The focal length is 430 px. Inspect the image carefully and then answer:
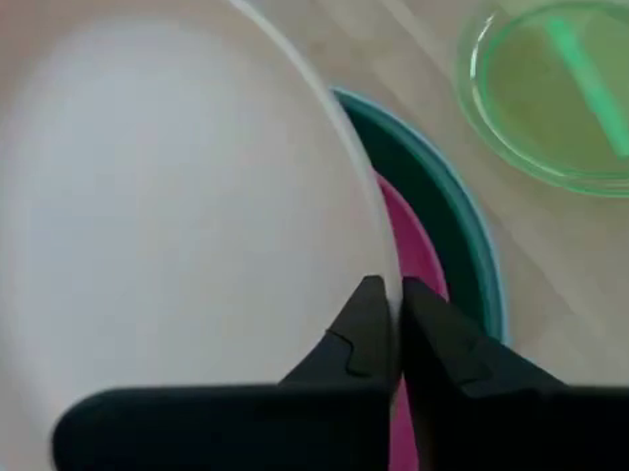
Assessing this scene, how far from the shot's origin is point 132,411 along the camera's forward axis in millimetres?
36

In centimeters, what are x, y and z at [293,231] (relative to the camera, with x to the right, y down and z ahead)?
(-0.6, -0.1, 12.0)

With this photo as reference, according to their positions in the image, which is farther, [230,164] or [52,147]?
[52,147]

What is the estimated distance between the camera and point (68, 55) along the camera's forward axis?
0.467 ft

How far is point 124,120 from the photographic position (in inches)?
5.46

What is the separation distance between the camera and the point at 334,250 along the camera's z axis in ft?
0.374

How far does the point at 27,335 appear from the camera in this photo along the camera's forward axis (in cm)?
16.5

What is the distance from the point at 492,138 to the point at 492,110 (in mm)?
18

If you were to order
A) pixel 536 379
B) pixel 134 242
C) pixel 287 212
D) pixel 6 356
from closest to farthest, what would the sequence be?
pixel 536 379 < pixel 287 212 < pixel 134 242 < pixel 6 356

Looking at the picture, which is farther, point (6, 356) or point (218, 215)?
point (6, 356)

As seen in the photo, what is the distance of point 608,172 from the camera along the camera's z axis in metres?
0.212

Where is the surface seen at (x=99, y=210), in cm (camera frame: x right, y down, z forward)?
(-7.0, -0.8, 14.8)

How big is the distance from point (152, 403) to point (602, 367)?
8.30 inches

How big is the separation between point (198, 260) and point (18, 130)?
81 millimetres

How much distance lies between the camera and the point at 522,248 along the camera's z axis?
0.207 metres

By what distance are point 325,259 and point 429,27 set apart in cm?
21.1

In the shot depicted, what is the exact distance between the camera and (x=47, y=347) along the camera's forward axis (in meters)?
0.163
